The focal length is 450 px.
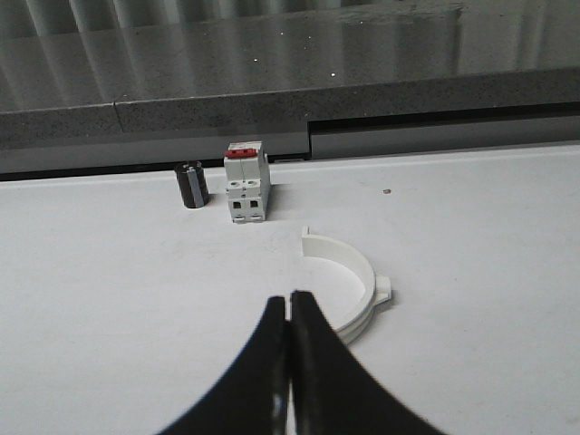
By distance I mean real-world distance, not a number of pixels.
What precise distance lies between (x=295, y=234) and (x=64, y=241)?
244 mm

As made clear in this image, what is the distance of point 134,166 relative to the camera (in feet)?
1.971

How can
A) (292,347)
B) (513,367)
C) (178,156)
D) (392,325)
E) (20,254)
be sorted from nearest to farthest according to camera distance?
(292,347)
(513,367)
(392,325)
(20,254)
(178,156)

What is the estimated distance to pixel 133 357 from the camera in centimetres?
32.8

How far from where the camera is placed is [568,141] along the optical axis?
1.792ft

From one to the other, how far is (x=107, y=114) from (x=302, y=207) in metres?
0.266

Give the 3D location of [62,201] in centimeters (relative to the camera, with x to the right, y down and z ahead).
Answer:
(-27.6, -0.7, 55.2)

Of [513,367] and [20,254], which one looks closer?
[513,367]

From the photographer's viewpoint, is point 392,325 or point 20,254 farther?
point 20,254

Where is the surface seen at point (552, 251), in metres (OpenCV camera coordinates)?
(0.223, 0.037, 0.379)

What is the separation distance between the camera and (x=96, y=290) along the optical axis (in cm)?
39.8

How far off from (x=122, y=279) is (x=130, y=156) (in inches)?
9.17

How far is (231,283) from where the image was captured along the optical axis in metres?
0.388

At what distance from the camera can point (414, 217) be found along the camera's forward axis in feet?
1.454

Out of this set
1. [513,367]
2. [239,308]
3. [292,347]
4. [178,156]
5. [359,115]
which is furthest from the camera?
[178,156]

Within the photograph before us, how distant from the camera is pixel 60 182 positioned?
0.599 m

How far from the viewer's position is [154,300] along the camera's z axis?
14.93 inches

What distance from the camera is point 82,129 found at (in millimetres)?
553

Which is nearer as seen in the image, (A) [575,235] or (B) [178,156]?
(A) [575,235]

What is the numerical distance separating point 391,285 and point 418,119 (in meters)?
0.265

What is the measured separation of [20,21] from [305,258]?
1.072 meters

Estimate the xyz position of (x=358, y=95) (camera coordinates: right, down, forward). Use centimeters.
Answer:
(8.2, -12.8, 51.2)

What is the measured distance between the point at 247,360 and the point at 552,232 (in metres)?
0.400
